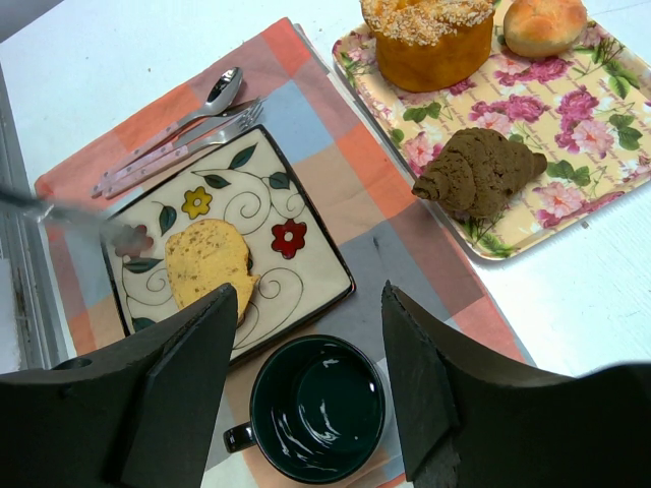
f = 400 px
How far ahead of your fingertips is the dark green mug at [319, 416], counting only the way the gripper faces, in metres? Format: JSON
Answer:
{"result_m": 0.013}
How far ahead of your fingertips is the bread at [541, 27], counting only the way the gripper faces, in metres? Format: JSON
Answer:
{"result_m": 0.293}
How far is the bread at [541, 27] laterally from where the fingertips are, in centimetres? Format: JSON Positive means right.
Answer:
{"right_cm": 19.5}
